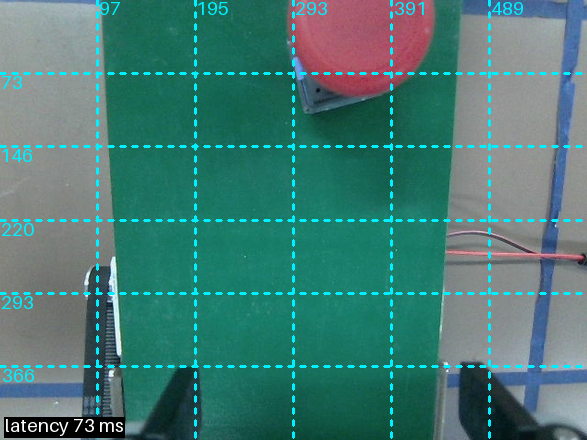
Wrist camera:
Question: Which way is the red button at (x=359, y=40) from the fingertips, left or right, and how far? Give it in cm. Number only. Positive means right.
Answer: 0.7

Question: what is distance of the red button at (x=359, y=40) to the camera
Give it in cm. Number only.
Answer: 12.6

